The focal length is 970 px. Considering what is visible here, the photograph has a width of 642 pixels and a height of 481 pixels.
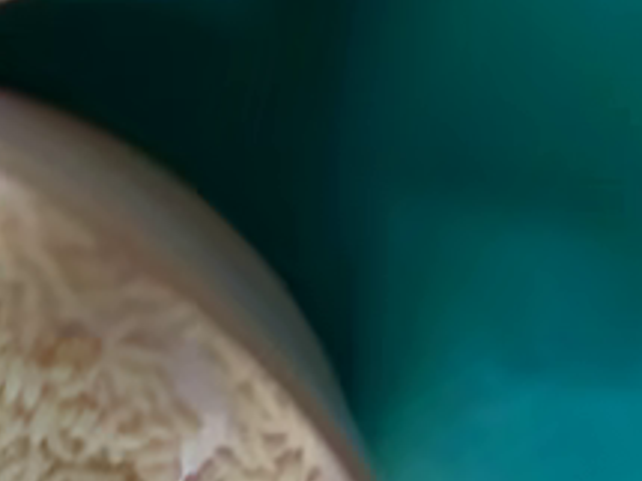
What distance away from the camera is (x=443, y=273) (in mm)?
112

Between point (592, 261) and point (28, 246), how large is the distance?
6.3 centimetres

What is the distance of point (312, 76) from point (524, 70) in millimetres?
23

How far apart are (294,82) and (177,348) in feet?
0.10

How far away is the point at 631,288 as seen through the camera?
0.11 m

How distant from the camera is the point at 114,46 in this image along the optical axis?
0.11 metres

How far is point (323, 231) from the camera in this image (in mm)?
111

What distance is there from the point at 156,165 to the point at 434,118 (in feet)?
0.10

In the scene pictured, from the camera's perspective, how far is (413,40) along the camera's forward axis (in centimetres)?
10.4

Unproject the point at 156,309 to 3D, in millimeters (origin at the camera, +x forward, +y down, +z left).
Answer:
(108, 8, 18)

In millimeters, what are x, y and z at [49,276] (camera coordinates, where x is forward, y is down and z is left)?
(107, 4, 29)

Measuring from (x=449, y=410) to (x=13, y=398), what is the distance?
0.05 metres

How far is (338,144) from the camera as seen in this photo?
0.355ft

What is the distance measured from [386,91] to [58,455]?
5.5 centimetres

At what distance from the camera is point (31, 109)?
0.10 meters

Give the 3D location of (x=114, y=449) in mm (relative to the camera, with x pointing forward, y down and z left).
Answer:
(112, 24, 23)

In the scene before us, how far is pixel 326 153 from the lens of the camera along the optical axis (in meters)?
0.11

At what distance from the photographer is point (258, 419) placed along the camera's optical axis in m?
0.11
